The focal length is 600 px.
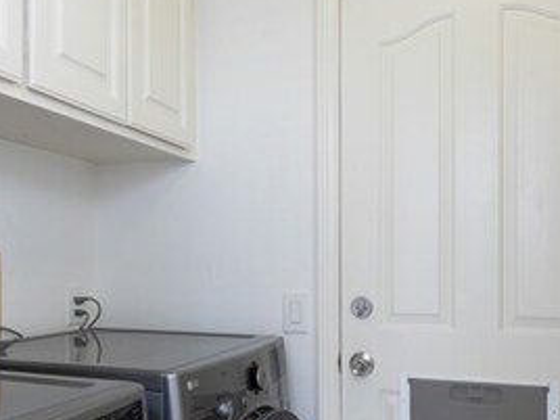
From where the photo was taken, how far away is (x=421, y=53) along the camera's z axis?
1.79 metres

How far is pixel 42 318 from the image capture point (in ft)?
5.77

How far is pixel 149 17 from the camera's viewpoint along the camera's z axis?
171cm

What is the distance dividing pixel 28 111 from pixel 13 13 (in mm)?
221

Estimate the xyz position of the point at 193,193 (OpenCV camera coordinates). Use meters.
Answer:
(-0.29, -0.05, 1.96)

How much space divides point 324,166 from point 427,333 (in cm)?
57

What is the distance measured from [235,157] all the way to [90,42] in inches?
24.3

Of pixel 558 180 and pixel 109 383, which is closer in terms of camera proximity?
pixel 109 383

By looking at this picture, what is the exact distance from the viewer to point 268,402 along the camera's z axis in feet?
4.83

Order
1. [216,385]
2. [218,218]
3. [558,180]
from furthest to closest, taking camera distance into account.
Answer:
[218,218]
[558,180]
[216,385]

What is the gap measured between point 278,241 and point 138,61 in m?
0.66

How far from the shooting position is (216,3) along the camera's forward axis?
2014 mm

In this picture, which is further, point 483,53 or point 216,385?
point 483,53

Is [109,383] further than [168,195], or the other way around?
[168,195]

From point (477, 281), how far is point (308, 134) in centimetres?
65

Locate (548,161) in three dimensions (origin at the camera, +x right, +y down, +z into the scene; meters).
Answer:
(0.70, -0.12, 1.64)

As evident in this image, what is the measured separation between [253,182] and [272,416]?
0.77 metres

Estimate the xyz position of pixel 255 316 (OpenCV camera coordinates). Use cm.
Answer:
(-8, 34, 184)

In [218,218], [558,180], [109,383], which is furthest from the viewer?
[218,218]

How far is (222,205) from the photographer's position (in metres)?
1.92

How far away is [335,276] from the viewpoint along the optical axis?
178 cm

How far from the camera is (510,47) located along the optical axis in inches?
67.4

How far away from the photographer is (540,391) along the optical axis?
62.2 inches
